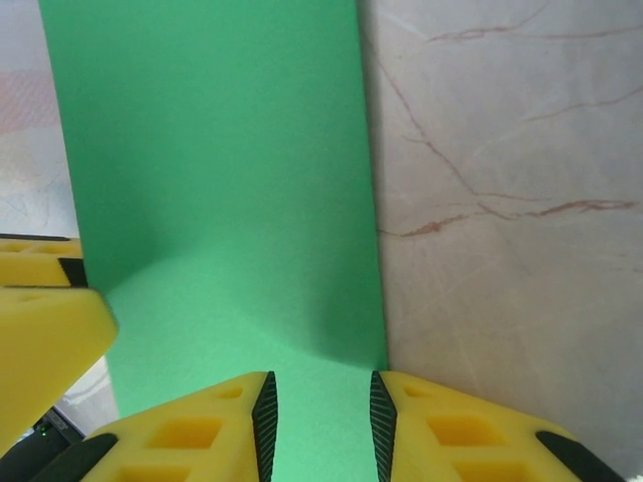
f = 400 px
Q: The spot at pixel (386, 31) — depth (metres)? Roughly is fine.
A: 0.06 m.
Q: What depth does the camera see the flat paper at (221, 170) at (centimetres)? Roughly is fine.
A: 9 cm.
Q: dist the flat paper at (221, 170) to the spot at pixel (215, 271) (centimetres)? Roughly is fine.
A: 3 cm.
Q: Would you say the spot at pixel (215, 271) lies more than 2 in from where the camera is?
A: Yes.
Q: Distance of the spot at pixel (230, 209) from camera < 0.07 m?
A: No.
